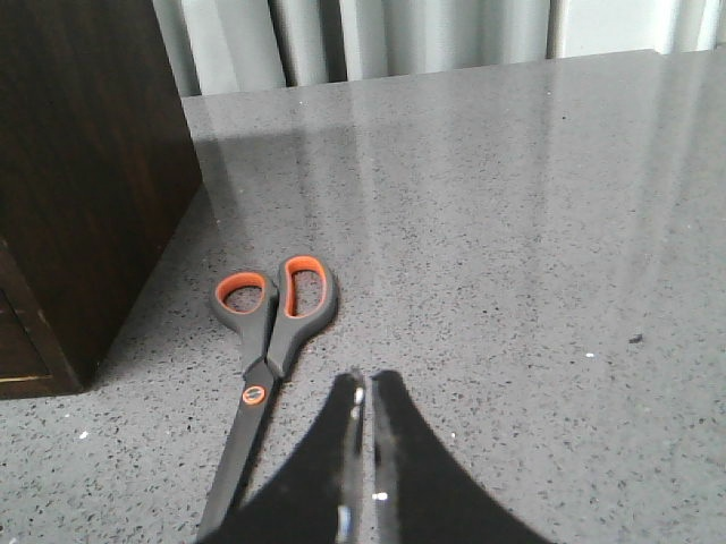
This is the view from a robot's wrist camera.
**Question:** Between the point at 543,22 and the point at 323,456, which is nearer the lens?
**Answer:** The point at 323,456

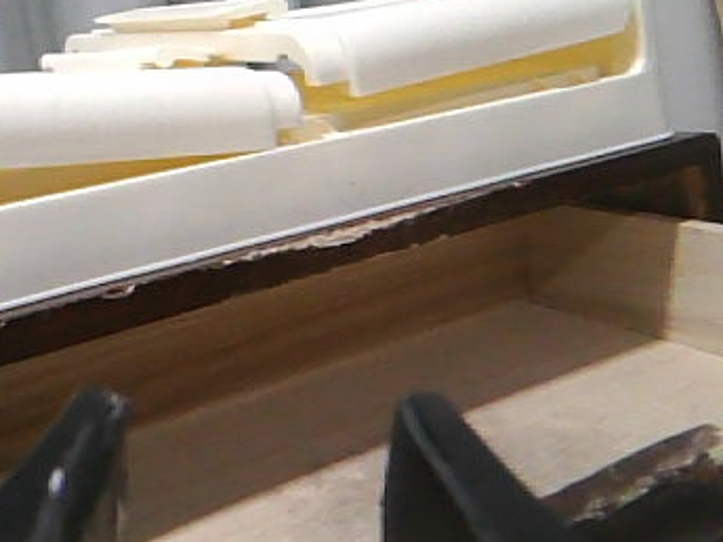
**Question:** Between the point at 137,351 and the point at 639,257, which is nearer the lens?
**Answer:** The point at 137,351

